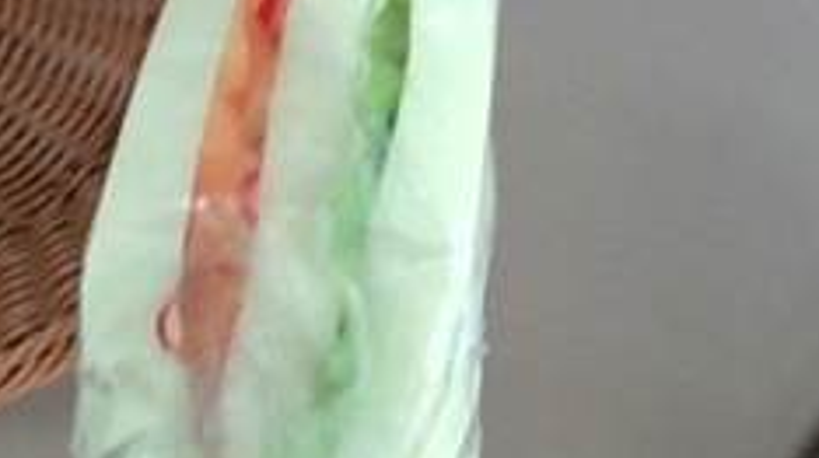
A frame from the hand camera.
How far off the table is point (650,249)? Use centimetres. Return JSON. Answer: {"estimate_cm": 0.0}
